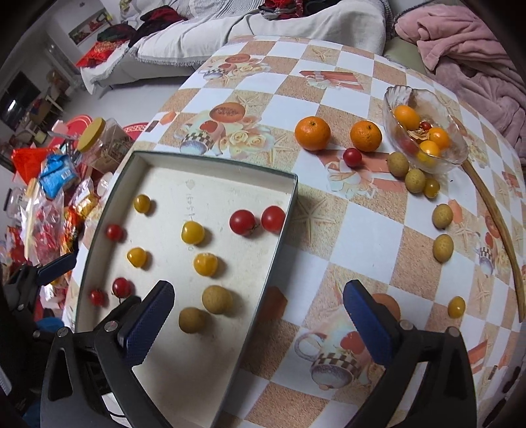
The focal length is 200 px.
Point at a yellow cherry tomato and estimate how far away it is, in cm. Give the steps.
Pixel: (205, 262)
Endpoints: (205, 253), (205, 276)
Apparent size = 276 - 253 = 23 px
True size ≈ 2.0 cm
Depth = focal length · true size / apparent size = 200 · 2.0 / 23 = 17.4 cm
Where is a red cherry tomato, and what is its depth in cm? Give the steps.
Pixel: (273, 217)
Endpoints: (268, 231), (277, 206)
Apparent size = √((277 - 268)² + (231 - 206)²) = 27 px
True size ≈ 2.3 cm
Depth = focal length · true size / apparent size = 200 · 2.3 / 27 = 17.0 cm
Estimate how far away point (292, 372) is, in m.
0.149
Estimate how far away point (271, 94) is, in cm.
24.7
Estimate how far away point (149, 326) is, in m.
0.076
